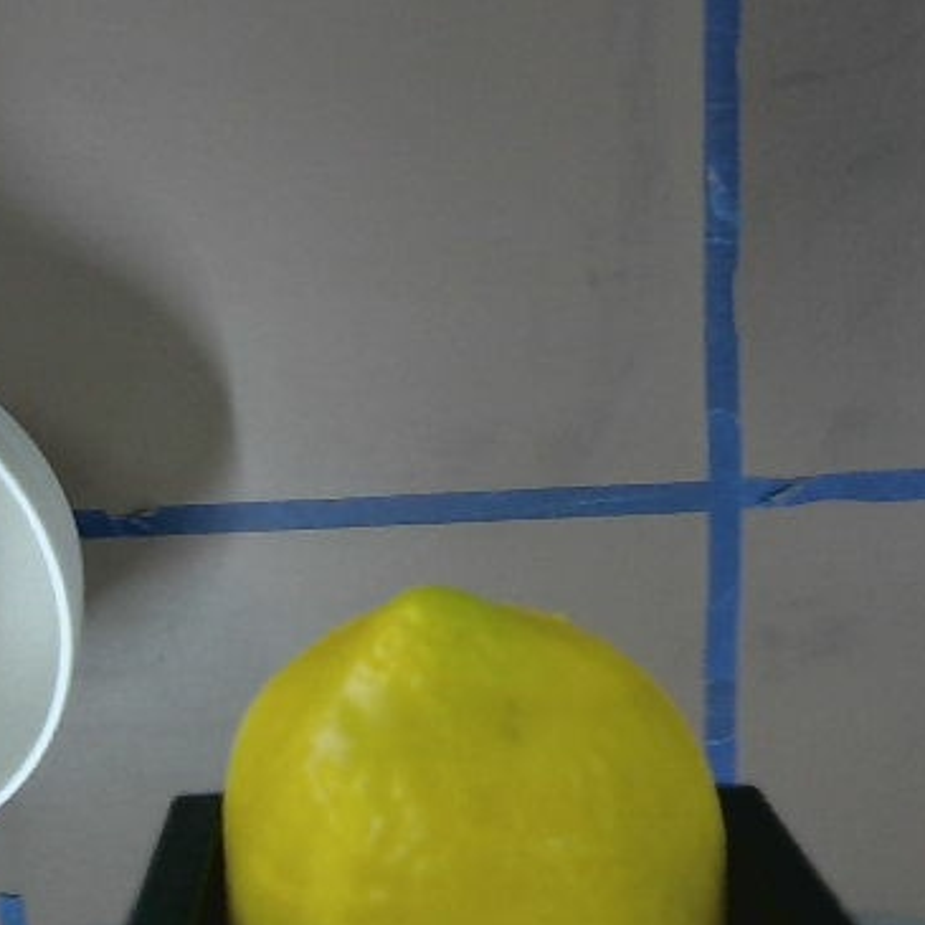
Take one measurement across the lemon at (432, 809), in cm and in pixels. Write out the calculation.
Actual size ≈ 5.8 cm
Endpoints: (226, 809), (718, 809)
Size in pixels = 718 - 226 = 492 px
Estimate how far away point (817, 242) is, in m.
0.332
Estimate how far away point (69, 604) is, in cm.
30.2
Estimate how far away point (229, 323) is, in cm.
35.1
